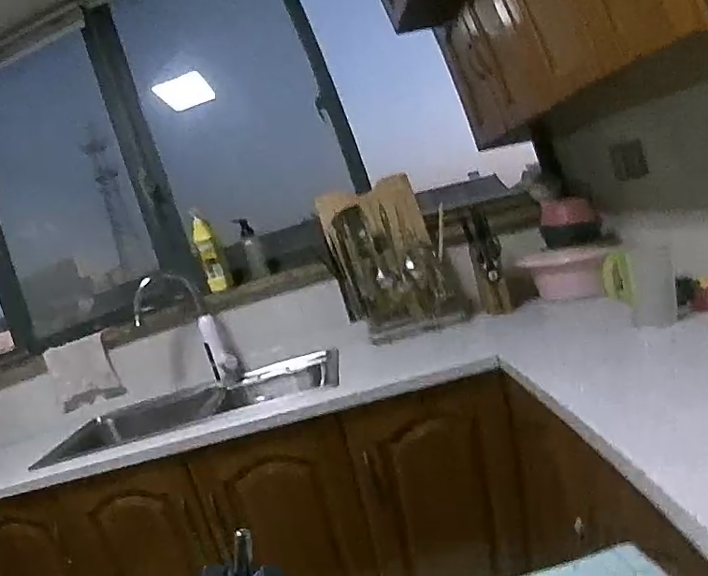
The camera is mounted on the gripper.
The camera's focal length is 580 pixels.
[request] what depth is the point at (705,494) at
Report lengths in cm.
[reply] It's roughly 46.0 centimeters from the lens.
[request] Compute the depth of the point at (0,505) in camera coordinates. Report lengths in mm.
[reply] Looks like 1158 millimeters.
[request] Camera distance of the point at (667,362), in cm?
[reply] Roughly 83.9 centimeters from the viewpoint.
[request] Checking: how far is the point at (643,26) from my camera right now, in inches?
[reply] Maybe 27.8 inches.
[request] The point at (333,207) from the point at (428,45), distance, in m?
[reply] They're about 0.716 meters apart.
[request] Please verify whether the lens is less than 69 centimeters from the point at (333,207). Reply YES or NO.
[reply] NO
